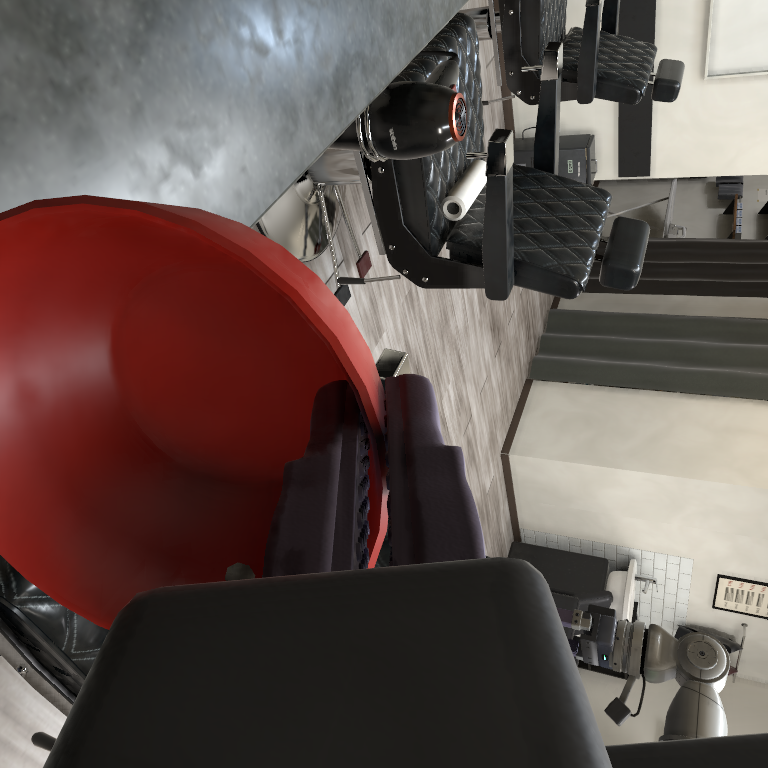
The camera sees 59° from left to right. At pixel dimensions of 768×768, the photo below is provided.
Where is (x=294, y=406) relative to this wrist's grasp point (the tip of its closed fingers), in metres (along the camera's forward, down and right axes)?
(0.029, 0.000, -0.024)

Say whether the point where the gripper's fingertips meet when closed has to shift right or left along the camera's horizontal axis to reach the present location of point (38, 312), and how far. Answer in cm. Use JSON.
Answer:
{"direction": "left", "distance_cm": 9.0}

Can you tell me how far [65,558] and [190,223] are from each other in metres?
0.113

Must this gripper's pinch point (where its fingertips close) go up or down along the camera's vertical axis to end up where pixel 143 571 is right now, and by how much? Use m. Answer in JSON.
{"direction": "down", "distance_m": 0.048}

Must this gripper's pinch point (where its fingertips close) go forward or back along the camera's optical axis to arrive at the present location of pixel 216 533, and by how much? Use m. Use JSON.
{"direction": "forward", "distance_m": 0.038}

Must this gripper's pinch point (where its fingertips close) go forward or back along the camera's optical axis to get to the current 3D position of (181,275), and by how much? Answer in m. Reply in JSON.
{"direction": "forward", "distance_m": 0.020}

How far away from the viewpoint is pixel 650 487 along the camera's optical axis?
4567mm

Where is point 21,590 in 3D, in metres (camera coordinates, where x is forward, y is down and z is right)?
(0.766, 0.231, -0.406)

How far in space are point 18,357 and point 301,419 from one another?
79 mm

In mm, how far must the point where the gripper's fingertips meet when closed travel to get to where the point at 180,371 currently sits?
68

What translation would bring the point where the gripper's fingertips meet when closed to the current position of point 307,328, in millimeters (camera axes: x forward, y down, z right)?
(18, -21, -19)

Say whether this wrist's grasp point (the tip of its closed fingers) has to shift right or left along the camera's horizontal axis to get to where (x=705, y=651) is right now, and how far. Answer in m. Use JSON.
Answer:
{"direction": "right", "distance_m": 0.388}

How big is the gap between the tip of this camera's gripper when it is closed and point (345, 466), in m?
0.043

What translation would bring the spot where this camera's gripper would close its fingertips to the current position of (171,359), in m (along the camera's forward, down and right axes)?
(0.032, -0.013, -0.061)

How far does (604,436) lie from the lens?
4801 millimetres

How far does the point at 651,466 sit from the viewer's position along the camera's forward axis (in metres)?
4.519

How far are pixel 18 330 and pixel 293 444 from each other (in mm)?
80

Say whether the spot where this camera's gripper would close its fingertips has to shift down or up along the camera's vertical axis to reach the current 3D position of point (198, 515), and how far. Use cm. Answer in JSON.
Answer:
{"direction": "down", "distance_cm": 3.4}

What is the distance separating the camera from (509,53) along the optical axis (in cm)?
278.6

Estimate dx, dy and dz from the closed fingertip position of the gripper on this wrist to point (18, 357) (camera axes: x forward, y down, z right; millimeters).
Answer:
(18, -13, -98)
